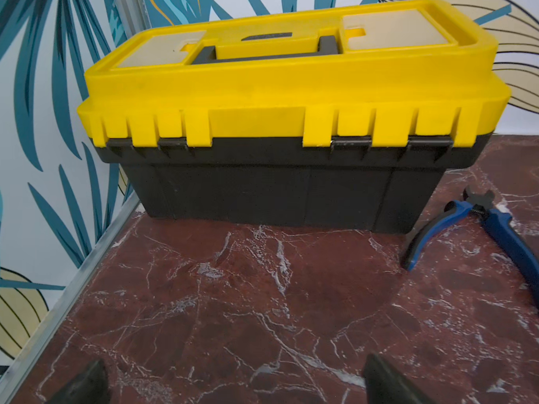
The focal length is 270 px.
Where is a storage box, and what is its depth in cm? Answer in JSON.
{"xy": [301, 117], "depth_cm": 20.9}
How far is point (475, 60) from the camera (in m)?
0.177
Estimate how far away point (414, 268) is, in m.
0.274
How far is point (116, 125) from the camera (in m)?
0.243
